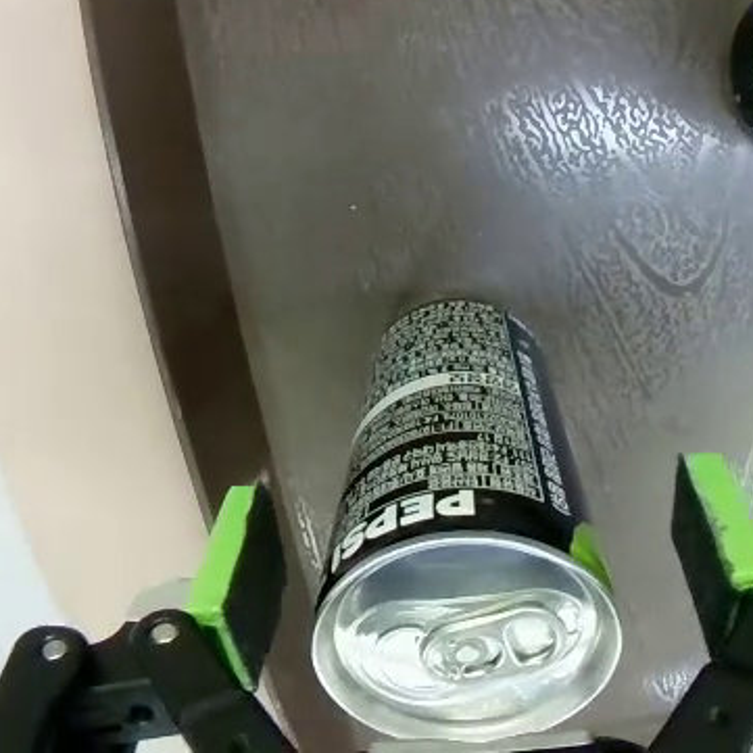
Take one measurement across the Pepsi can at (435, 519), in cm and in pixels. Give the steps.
Real size ≈ 4.4 cm
Endpoints: (336, 519), (583, 519)
Apparent size = 583 - 336 = 247 px
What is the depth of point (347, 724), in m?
0.276
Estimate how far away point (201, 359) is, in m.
0.208
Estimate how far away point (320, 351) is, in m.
0.224
